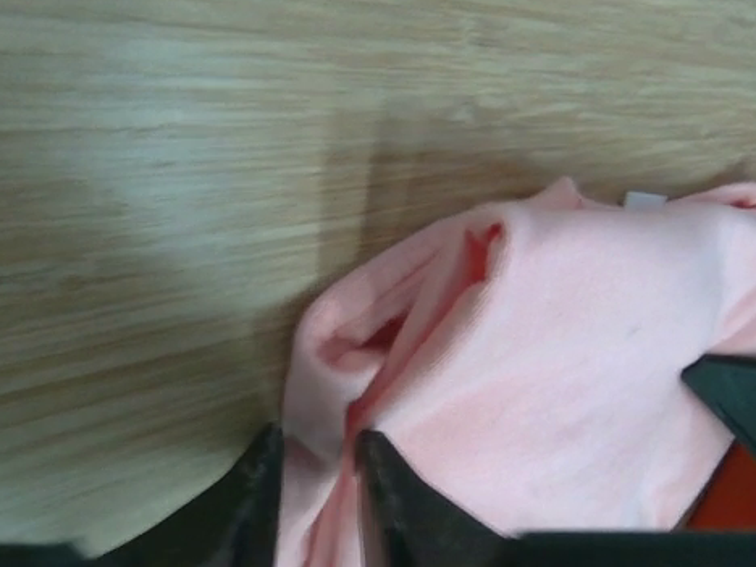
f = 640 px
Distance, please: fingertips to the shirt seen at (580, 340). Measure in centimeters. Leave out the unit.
8.0
